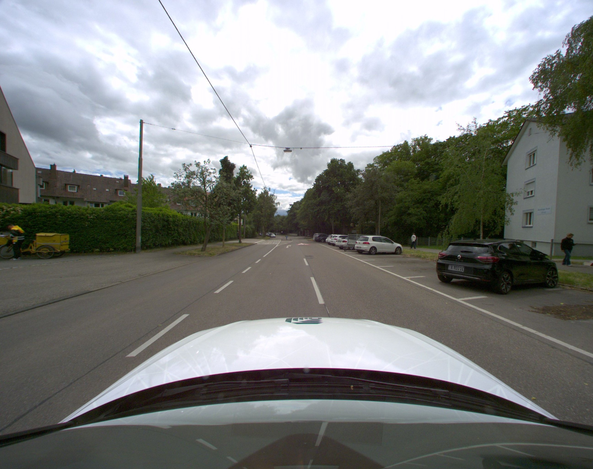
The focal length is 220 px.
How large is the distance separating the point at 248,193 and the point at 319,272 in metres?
21.4

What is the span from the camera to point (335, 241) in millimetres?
27731

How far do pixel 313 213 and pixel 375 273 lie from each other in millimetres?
30323

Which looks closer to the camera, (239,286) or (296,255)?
(239,286)

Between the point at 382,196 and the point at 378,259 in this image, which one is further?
the point at 382,196

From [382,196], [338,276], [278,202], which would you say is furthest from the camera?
[278,202]

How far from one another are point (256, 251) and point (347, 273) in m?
12.5

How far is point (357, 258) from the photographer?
14.0m

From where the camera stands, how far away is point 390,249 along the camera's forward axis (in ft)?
56.3

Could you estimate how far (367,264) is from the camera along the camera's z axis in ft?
36.7

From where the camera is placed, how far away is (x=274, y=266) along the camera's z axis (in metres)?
10.3

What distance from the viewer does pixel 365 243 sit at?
56.3 ft

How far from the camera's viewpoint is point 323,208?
37006 millimetres

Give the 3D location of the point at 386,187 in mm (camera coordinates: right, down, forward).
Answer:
(9548, -5006, 24801)

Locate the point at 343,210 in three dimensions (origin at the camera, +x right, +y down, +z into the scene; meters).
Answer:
(7.98, -4.18, 41.17)

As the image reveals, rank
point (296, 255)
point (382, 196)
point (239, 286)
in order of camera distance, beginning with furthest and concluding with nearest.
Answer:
point (382, 196) → point (296, 255) → point (239, 286)

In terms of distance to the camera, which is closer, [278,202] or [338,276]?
[338,276]

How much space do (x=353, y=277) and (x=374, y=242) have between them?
406 inches

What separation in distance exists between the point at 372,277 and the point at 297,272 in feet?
9.32

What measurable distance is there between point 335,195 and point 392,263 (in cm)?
2587

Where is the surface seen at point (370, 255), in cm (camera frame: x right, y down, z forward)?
(510, 161, 1632)

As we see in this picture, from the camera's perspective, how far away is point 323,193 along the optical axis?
3814 cm

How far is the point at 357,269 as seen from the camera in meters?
9.66
